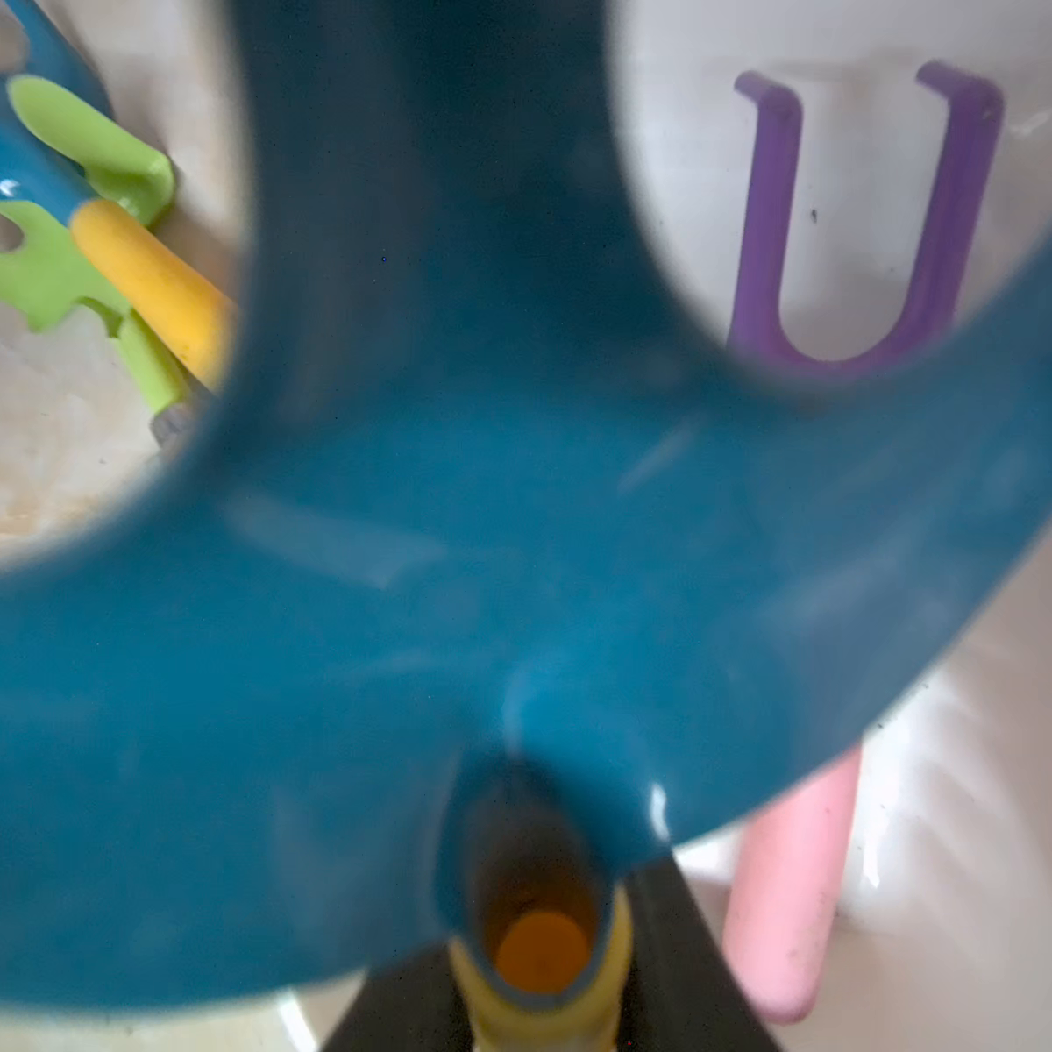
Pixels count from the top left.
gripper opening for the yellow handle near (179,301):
1.9 centimeters
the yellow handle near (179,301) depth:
16.6 centimeters
